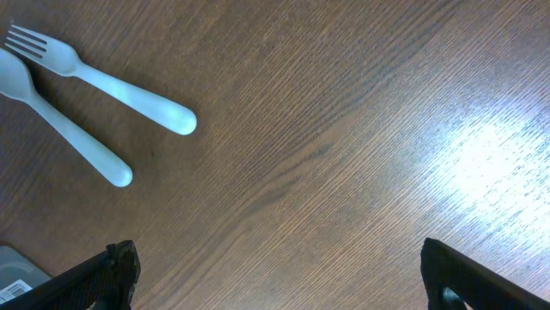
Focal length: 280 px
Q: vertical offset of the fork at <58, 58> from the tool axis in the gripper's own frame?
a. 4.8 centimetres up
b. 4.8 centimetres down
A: a
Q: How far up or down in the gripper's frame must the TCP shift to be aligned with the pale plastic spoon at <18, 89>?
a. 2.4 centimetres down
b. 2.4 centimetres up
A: b
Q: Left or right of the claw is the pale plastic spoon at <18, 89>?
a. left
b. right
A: a
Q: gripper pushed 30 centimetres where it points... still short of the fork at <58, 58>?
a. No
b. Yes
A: a
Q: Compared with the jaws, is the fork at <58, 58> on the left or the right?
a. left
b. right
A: a
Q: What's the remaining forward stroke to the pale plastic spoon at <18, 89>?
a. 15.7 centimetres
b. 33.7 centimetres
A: a
